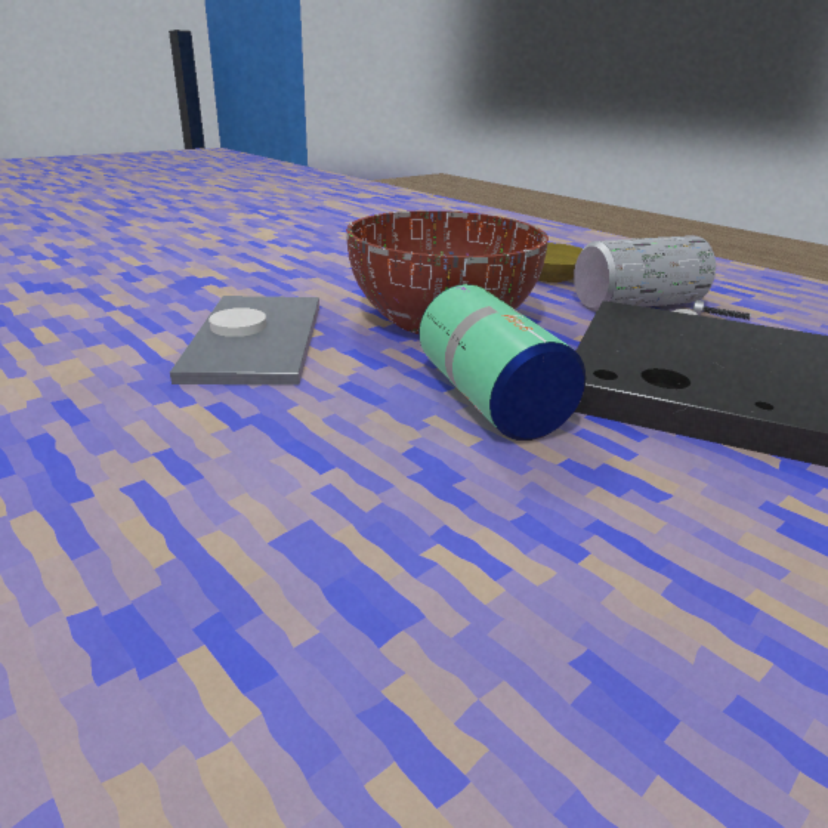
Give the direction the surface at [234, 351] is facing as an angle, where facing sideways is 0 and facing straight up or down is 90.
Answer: approx. 90°
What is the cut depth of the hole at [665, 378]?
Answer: approx. 1.1 cm
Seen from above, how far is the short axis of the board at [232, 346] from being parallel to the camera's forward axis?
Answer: approx. 87°
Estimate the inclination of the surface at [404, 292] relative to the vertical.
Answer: approx. 16°
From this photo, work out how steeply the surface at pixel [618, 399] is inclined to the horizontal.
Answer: approx. 89°
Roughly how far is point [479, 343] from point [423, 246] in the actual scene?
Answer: approx. 26.8 cm
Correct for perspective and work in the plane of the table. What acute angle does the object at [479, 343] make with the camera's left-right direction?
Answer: approx. 69°
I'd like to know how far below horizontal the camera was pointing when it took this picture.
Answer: approx. 29°
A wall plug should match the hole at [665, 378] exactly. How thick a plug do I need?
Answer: approx. 3.3 cm
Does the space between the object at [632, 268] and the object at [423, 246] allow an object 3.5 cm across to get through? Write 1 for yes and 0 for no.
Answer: 1
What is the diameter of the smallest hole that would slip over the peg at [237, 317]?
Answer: approx. 4.5 cm
